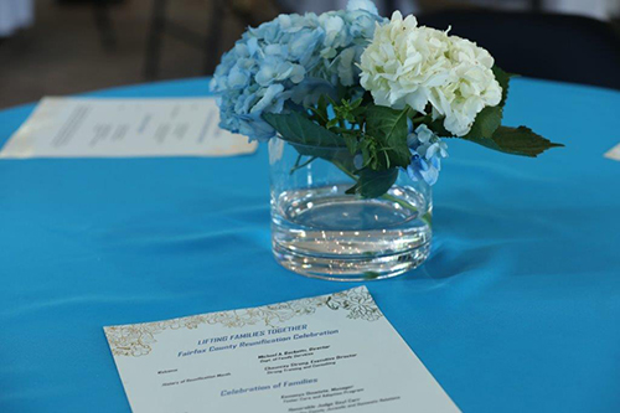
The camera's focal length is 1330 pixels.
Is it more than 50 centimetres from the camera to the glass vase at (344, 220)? yep
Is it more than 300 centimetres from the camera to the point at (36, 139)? nope
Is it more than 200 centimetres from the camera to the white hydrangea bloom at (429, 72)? nope
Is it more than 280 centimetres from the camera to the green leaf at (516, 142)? nope
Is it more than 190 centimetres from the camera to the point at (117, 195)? nope
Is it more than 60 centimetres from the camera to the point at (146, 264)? yep
